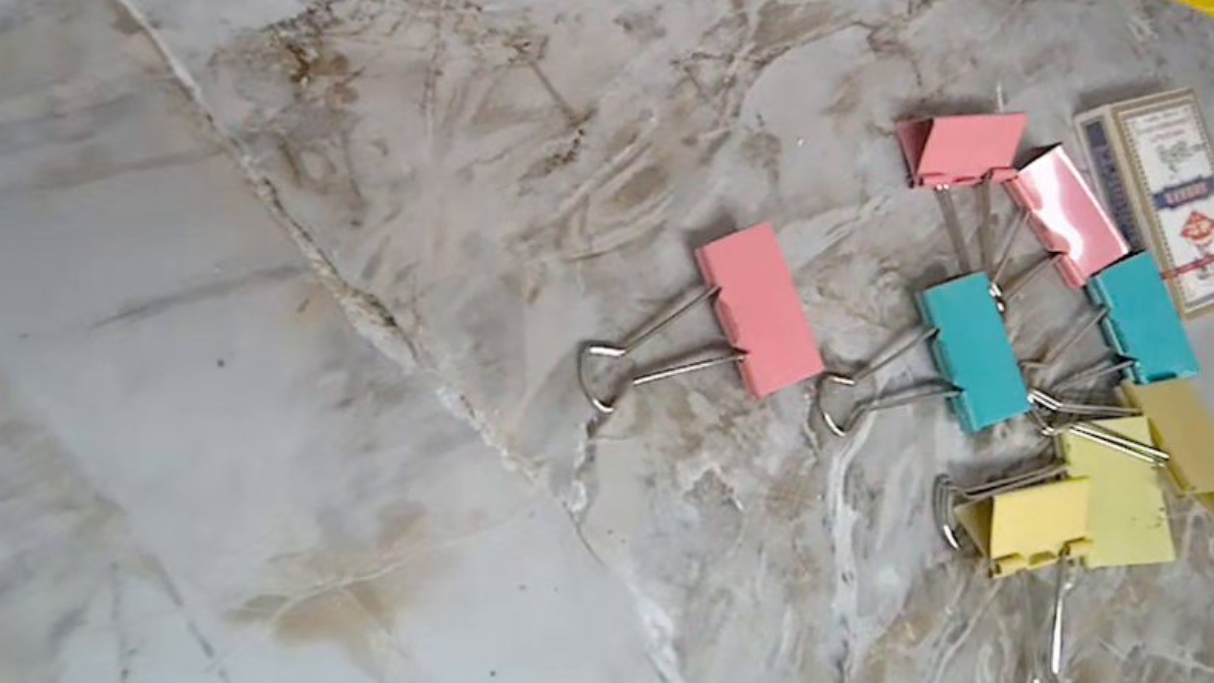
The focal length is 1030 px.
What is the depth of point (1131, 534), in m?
0.390
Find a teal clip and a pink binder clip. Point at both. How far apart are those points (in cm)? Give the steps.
Teal clip: pixel (959, 309), depth ≈ 37.8 cm
Pink binder clip: pixel (1052, 188), depth ≈ 41.7 cm
Difference across the image ≈ 6.8 cm
Depth difference = 41.7 - 37.8 = 3.9 cm
Total distance = sqrt(difference across the image^2 + depth difference^2) = sqrt(6.8^2 + 3.9^2) = 7.8 cm
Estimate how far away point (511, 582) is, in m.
0.302
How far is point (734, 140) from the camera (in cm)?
36.9
